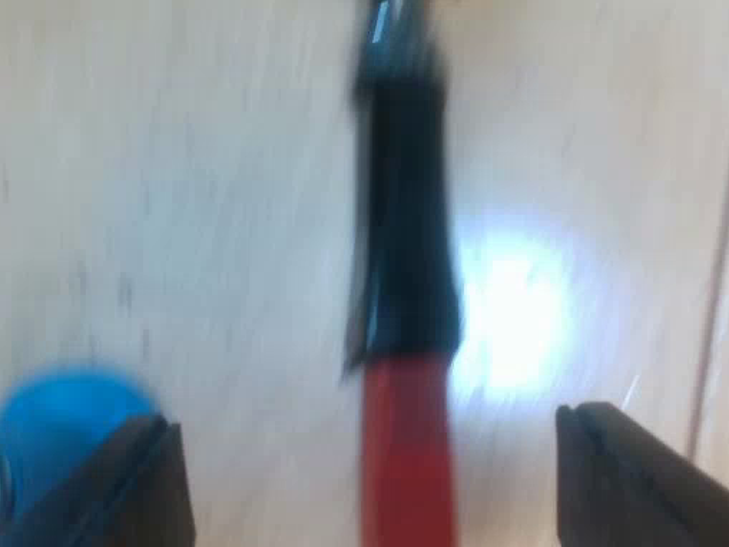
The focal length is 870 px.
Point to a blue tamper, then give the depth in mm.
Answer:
[62,421], 221 mm

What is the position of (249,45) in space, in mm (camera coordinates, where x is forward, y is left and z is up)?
(249, 33, 66)

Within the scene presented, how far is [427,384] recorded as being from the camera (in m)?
0.230

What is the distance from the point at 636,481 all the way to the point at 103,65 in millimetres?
207

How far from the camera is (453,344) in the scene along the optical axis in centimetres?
23.3

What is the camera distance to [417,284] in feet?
0.760

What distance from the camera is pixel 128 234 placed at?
0.245m

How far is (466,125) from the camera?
9.55 inches

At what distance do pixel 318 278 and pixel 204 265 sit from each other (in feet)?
0.107

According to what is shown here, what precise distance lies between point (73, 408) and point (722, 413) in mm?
167

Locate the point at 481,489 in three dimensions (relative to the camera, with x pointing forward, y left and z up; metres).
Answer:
(0.229, -0.031, -0.057)

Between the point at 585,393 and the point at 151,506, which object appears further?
the point at 585,393

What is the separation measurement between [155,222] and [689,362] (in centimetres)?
15.0

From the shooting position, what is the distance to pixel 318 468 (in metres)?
0.233

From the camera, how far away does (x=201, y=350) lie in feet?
0.785

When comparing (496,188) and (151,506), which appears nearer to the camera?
(151,506)

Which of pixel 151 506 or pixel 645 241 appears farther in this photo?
pixel 645 241

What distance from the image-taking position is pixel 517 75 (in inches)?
9.58
